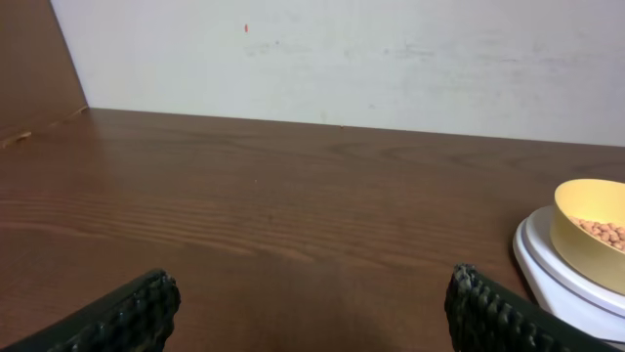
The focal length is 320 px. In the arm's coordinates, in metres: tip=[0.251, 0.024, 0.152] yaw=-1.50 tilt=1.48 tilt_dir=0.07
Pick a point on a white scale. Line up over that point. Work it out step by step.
White scale: pixel (589, 306)
Going straight down, the gripper lands: below the image
Error right in the image ≈ 0.230 m
Error up in the image ≈ 0.102 m
Image right, in the arm's axes = (cos(yaw), sin(yaw)) = (cos(-1.50), sin(-1.50)) = (0.071, -0.997)
Image up, in the arm's axes = (-sin(yaw), cos(yaw)) = (0.997, 0.071)
Move = error right × image right + error up × image up = 0.230 × (0.071, -0.997) + 0.102 × (0.997, 0.071) = (0.118, -0.222) m
Target = tip + move = (0.251, 0.024) + (0.118, -0.222) = (0.369, -0.198) m
Length of the move = √(0.118² + (-0.222)²) = 0.251 m
Lined up before the move (within 0.02 m)? 0.251 ≥ 0.02, so no
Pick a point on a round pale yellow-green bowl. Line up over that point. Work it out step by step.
Round pale yellow-green bowl: pixel (589, 198)
Going straight down, the gripper lands: below the image
Error right in the image ≈ 0.273 m
Error up in the image ≈ 0.190 m
Image right, in the arm's axes = (cos(yaw), sin(yaw)) = (cos(-1.50), sin(-1.50)) = (0.071, -0.997)
Image up, in the arm's axes = (-sin(yaw), cos(yaw)) = (0.997, 0.071)
Move = error right × image right + error up × image up = 0.273 × (0.071, -0.997) + 0.190 × (0.997, 0.071) = (0.209, -0.259) m
Target = tip + move = (0.251, 0.024) + (0.209, -0.259) = (0.460, -0.235) m
Length of the move = √(0.209² + (-0.259)²) = 0.333 m
Lined up before the move (within 0.02 m)? 0.333 ≥ 0.02, so no
